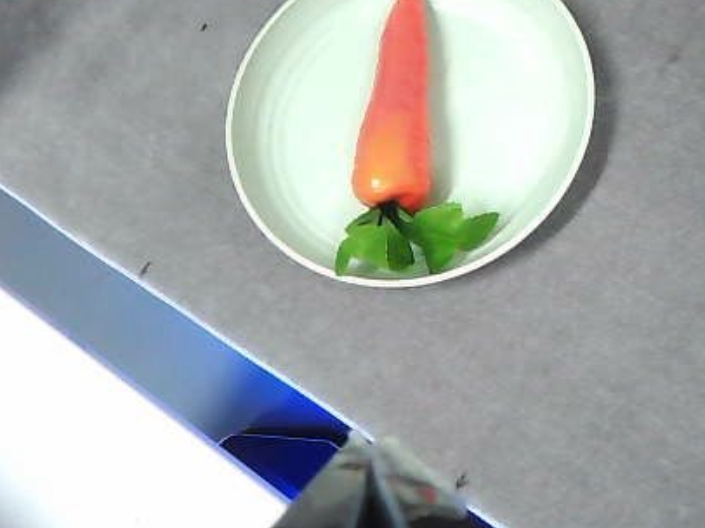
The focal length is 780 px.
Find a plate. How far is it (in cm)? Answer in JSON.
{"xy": [509, 56], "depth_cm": 43.3}
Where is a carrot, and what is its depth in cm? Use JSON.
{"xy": [389, 179], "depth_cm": 39.0}
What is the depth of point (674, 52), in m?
0.415
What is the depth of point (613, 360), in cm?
38.3
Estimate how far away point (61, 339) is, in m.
0.519
